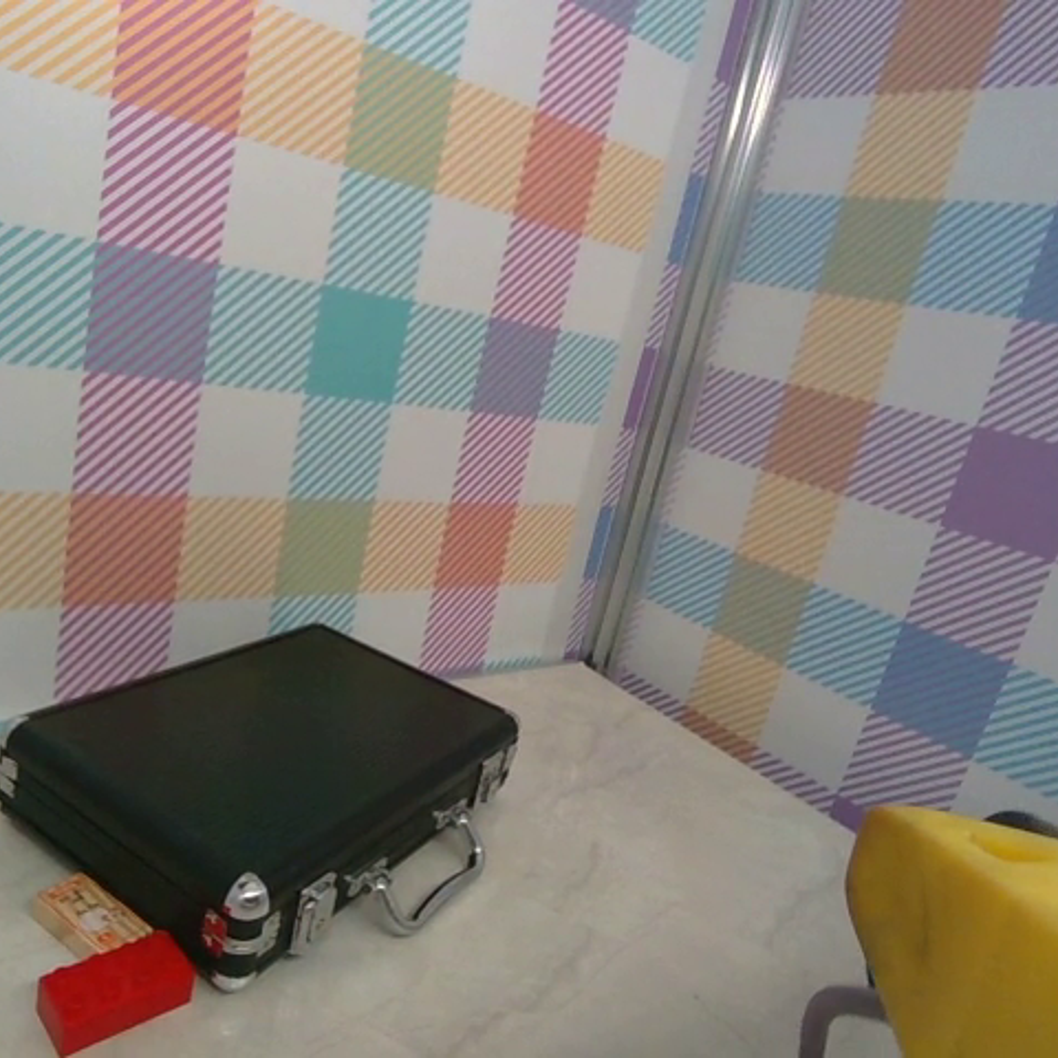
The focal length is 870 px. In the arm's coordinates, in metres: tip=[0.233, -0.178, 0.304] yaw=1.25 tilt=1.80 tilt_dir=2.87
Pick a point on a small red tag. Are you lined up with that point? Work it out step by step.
Small red tag: at (113, 992)
Going straight down, the gripper lands: below the picture
Gap right in the picture ≈ -0.084 m
Gap up in the picture ≈ 0.252 m
Picture right, in the arm's axes = (cos(yaw), sin(yaw)) = (cos(1.25), sin(1.25)) = (0.315, 0.949)
Picture up, in the arm's axes = (-sin(yaw), cos(yaw)) = (-0.949, 0.315)
Move = gap right * picture right + gap up * picture up = -0.084 * (0.315, 0.949) + 0.252 * (-0.949, 0.315) = (-0.266, 0.000) m
New position = tip + move = (0.233, -0.178) + (-0.266, 0.000) = (-0.033, -0.178) m
Distance to move = sqrt((-0.266)^2 + 0.000^2) = 0.266 m
Lined up (within 0.02 m)? 0.266 >= 0.02, so no
